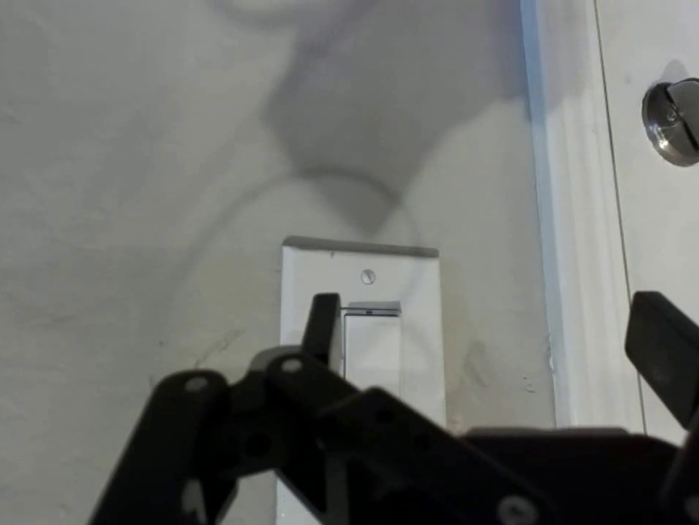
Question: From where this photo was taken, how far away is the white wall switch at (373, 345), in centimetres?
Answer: 24.2

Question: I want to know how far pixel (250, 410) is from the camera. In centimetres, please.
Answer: 11.2

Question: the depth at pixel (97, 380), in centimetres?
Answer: 21.2

